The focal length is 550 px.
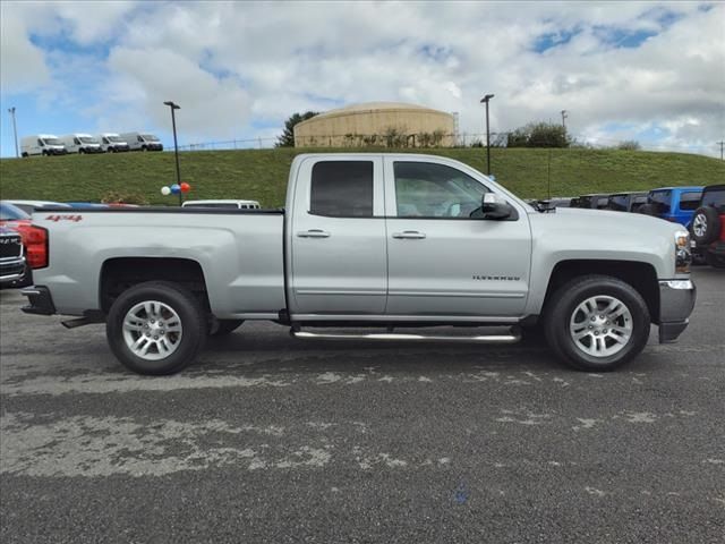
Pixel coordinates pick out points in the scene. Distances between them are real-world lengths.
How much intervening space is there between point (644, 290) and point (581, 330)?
0.75 meters

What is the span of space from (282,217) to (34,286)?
2.35m

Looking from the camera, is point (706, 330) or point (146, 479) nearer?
point (146, 479)

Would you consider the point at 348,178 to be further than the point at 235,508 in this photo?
Yes

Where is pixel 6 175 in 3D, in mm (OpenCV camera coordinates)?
(-28067, -7630, 43125)

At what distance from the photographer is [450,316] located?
4.85 meters

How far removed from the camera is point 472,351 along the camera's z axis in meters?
5.55

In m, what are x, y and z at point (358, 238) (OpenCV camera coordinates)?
(-0.03, -0.29, 4.73)

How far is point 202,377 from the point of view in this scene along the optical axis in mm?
4895

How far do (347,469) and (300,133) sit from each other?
73.3 meters

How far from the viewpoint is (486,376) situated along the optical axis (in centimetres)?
475

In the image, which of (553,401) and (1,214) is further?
(1,214)

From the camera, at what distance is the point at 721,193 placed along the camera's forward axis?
10.6 metres

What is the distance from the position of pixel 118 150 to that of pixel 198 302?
52.5 meters

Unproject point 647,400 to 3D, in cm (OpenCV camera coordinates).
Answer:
(215, 97, 414)

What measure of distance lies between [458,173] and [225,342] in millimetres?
3180

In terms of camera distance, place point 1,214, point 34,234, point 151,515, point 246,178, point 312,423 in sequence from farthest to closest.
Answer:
point 246,178, point 1,214, point 34,234, point 312,423, point 151,515

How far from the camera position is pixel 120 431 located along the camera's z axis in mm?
3779

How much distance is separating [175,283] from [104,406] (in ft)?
4.10

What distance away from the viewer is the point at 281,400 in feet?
14.0

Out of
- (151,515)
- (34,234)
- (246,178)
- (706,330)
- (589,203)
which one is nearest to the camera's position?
(151,515)

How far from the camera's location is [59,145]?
2018 inches

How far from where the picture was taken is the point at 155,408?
4.17m
